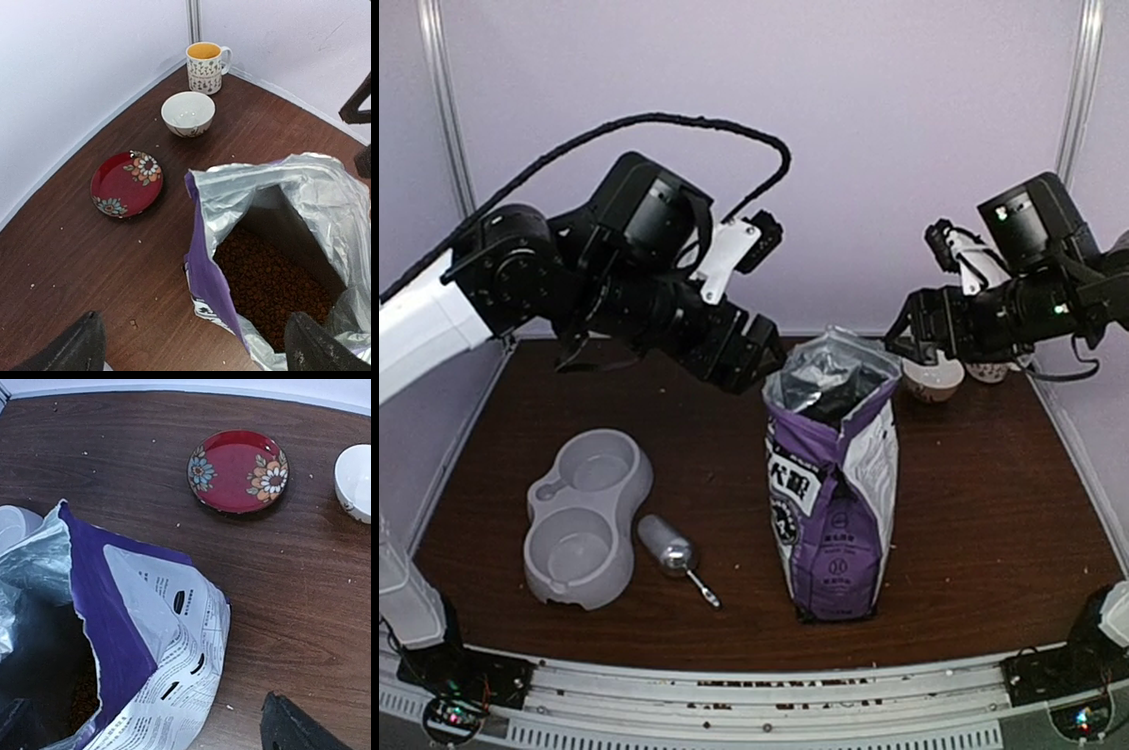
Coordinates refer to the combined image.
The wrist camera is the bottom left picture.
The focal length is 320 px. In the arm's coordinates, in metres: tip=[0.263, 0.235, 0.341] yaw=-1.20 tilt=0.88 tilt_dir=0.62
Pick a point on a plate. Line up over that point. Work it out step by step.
Plate: at (237, 471)
Where the gripper would land: (224, 688)
Gap right in the image ≈ 0.057 m
Gap up in the image ≈ 0.314 m
Image right, in the arm's axes = (cos(yaw), sin(yaw)) = (cos(-1.20), sin(-1.20)) = (0.362, -0.932)
Image up, in the arm's axes = (-sin(yaw), cos(yaw)) = (0.932, 0.362)
Move = gap right * image right + gap up * image up = 0.057 * (0.362, -0.932) + 0.314 * (0.932, 0.362) = (0.313, 0.061) m
Goal = tip + move = (0.263, 0.235) + (0.313, 0.061) = (0.576, 0.296) m
Length of the move = sqrt(0.313^2 + 0.061^2) = 0.319 m
Already lined up (within 0.02 m)? 0.319 >= 0.02, so no
